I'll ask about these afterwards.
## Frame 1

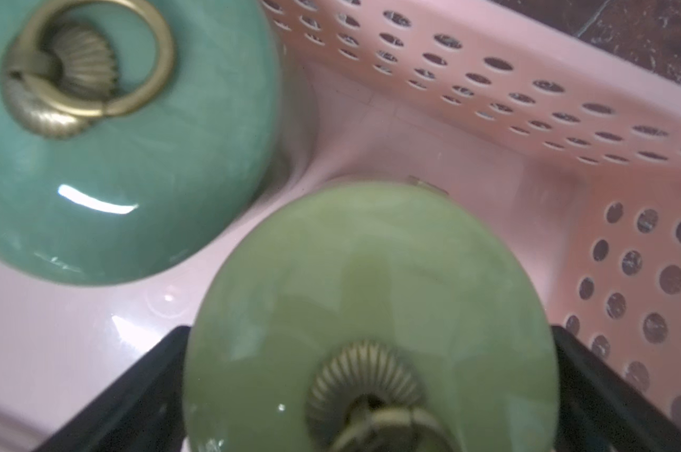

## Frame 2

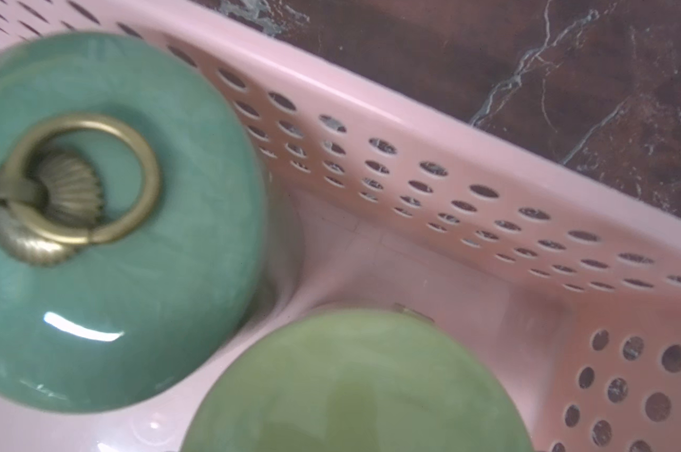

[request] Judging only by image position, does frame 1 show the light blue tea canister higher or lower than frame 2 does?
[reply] higher
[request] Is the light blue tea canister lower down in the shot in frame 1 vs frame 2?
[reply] no
